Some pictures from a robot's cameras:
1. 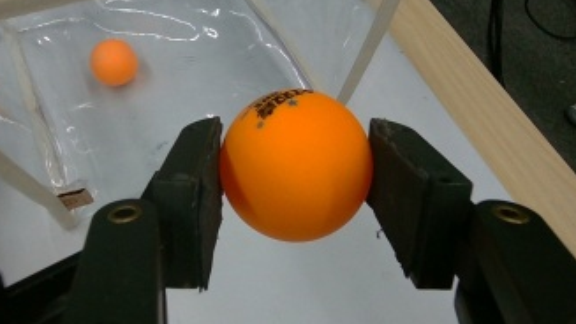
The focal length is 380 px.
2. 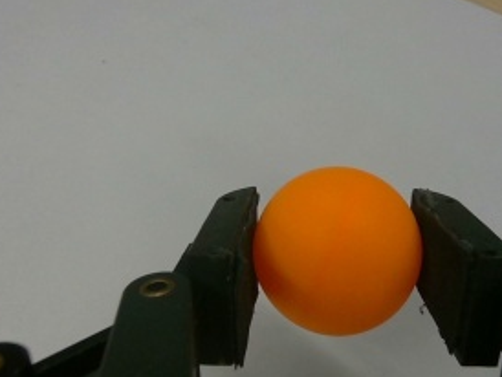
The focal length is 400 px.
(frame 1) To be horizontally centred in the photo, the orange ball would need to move right.
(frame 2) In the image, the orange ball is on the right.
